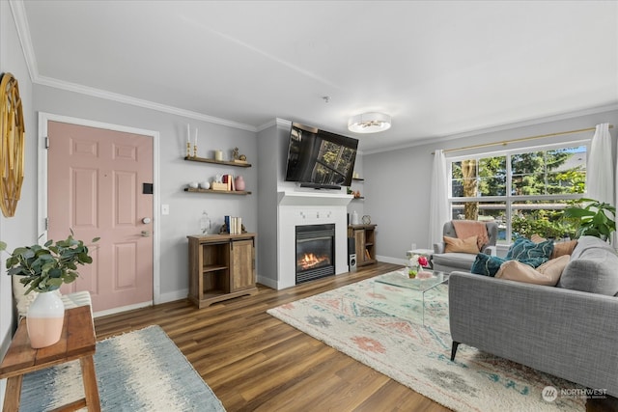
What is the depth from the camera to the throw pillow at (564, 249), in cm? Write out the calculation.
Opposite edges: (551, 258), (577, 240)
Physical size parallel to the image plane ≈ 30.1 cm
Size in pixels = √((577 - 551)² + (258 - 240)²) = 32 px
Focal length ≈ 280 px
Distance = focal length · physical size / size in pixels = 280 · 30.1 / 32 = 263.4 cm
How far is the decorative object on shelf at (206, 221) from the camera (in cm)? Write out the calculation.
Opposite edges: (205, 211), (205, 234)
Physical size parallel to the image plane ≈ 31.2 cm
Size in pixels = 234 - 211 = 23 px
Distance = focal length · physical size / size in pixels = 280 · 31.2 / 23 = 379.8 cm
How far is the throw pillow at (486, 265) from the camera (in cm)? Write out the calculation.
Opposite edges: (471, 272), (506, 260)
Physical size parallel to the image plane ≈ 26.9 cm
Size in pixels = √((506 - 471)² + (272 - 260)²) = 37 px
Distance = focal length · physical size / size in pixels = 280 · 26.9 / 37 = 203.6 cm
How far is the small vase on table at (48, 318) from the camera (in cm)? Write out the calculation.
Opposite edges: (46, 291), (45, 347)
Physical size parallel to the image plane ≈ 24.5 cm
Size in pixels = √((46 - 45)² + (347 - 291)²) = 56 px
Distance = focal length · physical size / size in pixels = 280 · 24.5 / 56 = 122.5 cm
